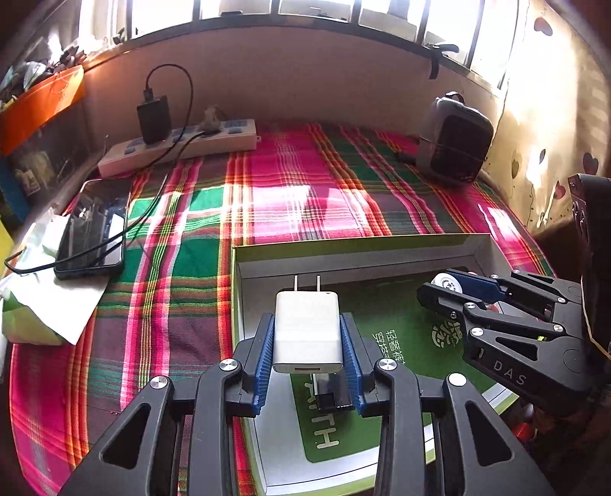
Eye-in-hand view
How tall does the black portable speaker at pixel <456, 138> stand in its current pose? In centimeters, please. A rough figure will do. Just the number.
13
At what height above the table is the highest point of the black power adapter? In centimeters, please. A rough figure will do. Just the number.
10
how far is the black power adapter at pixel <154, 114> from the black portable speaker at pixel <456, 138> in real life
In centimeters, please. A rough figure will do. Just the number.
43
